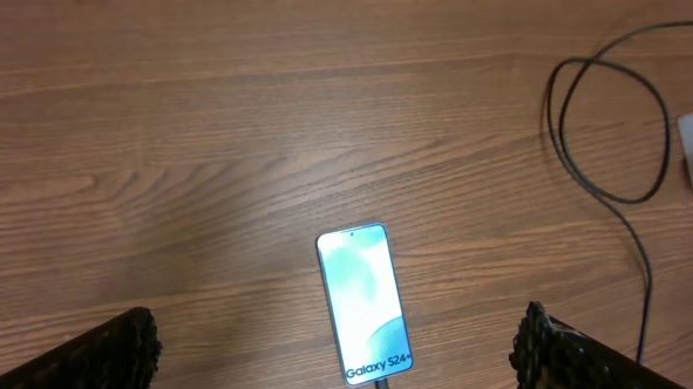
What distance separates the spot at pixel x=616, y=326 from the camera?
47.2 cm
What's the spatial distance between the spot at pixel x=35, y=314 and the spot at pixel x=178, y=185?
16.9 cm
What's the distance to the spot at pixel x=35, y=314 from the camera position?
34.0 cm
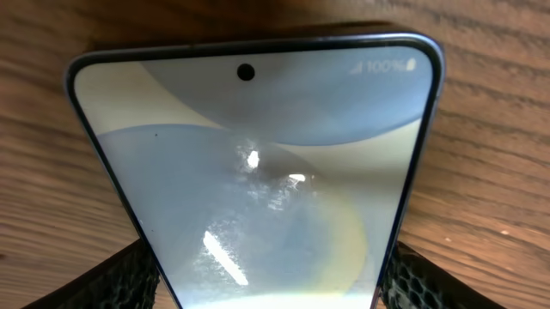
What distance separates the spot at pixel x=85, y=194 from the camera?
8.3 cm
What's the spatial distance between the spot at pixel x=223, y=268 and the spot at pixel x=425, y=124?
6.9 cm
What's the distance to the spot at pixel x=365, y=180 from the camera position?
6.9 cm
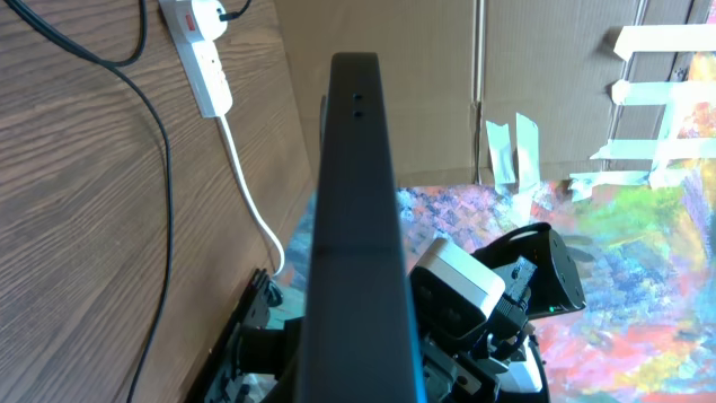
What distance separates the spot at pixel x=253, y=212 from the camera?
65.3 cm
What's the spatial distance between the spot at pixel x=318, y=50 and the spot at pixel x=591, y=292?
104.8 cm
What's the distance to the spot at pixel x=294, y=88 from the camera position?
88.9 cm
